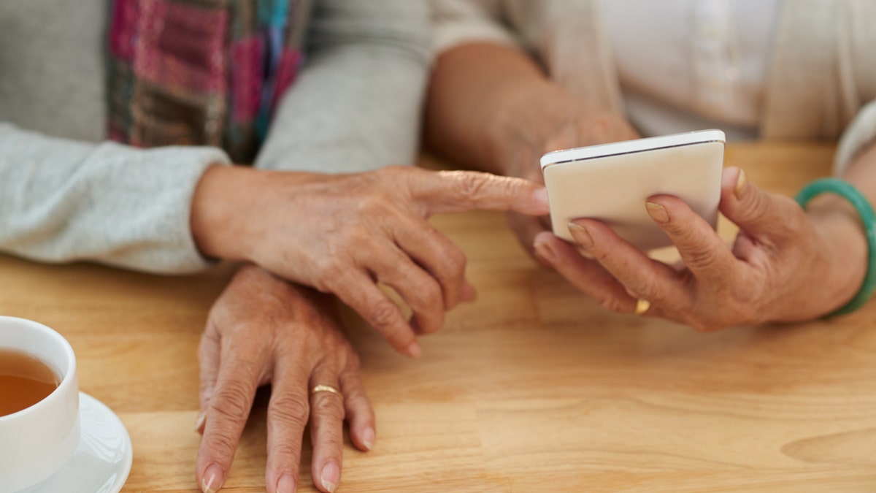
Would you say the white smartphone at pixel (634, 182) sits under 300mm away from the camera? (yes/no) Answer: no
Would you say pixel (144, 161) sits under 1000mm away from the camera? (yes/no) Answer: yes
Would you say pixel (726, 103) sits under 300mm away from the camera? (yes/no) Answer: no
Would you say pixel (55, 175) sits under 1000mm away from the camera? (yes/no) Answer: yes
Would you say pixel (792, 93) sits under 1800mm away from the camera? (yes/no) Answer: yes
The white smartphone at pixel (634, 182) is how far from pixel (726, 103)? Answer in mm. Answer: about 259mm
